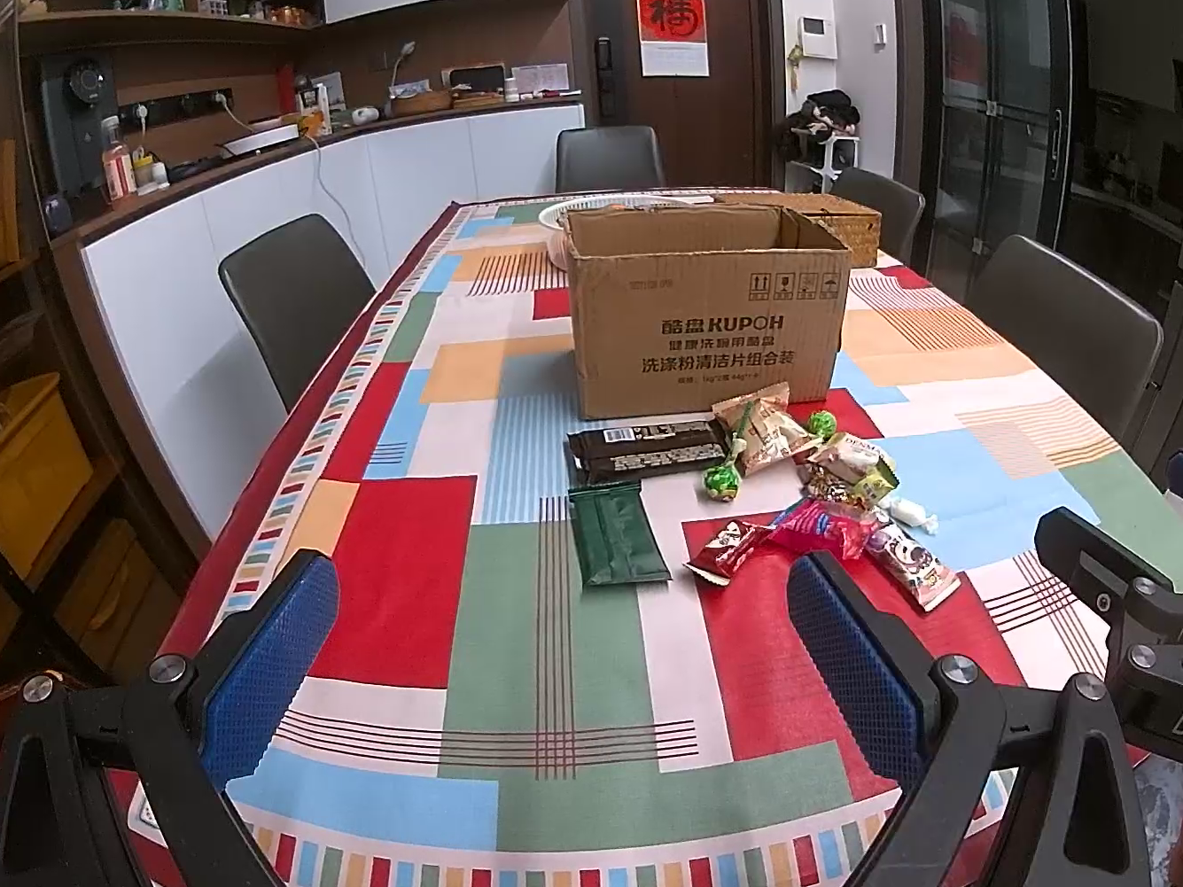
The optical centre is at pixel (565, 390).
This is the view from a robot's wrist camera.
Identify the red wrapper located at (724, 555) and give its position relative to the camera as x, y, z in cm, using the axes x right, y down, z forward.
Answer:
(9.7, 9.3, 30.7)
Give the green packet's coordinates in the camera frame, in cm, with axes x right, y down, z forward.
Answer:
(3.4, 9.0, 33.5)
